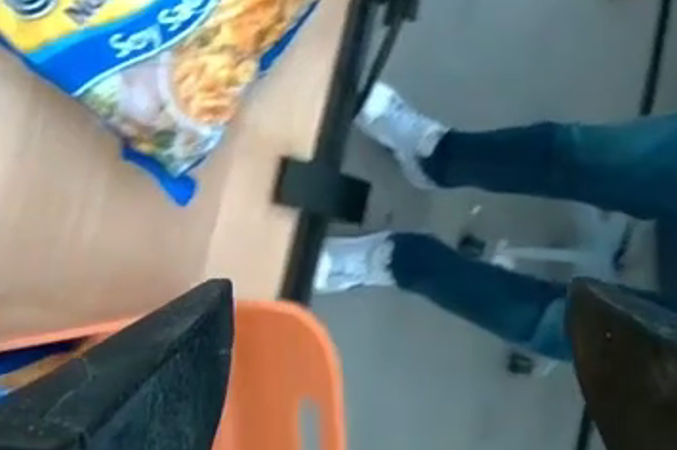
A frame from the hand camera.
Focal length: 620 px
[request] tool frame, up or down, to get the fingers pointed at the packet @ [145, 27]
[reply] Up.
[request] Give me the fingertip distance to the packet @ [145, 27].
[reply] 189 millimeters.
